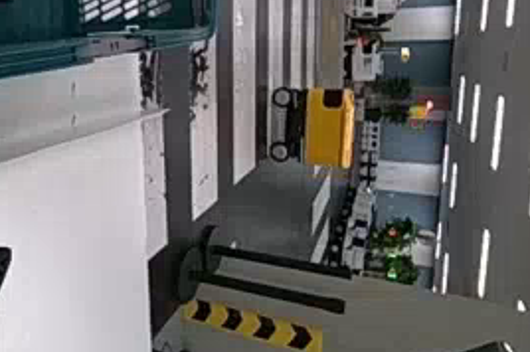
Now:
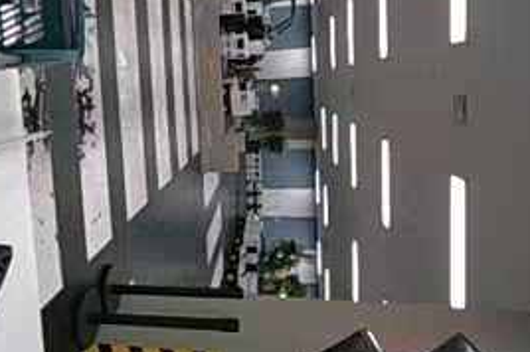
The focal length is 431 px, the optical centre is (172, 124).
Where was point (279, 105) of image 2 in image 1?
[408, 71]
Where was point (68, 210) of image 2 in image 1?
[176, 170]
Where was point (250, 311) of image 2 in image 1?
[357, 294]
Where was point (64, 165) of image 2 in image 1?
[175, 126]
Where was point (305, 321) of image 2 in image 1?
[422, 315]
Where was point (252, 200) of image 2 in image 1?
[365, 171]
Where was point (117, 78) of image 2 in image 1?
[233, 39]
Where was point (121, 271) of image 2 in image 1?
[224, 233]
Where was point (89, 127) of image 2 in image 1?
[202, 88]
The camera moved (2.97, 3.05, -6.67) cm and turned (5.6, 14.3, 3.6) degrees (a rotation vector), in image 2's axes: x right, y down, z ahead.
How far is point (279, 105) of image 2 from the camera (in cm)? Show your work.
In image 1: (408, 71)
Lens distortion: small
Without the rotation = (408, 71) rotated by (-5.6, -14.3, -3.6) degrees = (279, 106)
Disparity in y = 106 - 105 = 1 px, too small to triangulate
Estimated depth ≈ 1360.7 cm
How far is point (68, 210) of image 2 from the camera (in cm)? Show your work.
In image 1: (176, 170)
Lens distortion: small
Without the rotation = (176, 170) rotated by (-5.6, -14.3, -3.6) degrees = (70, 218)
Disparity in y = 218 - 210 = 8 px, too small to triangulate
Estimated depth ≈ 234.9 cm
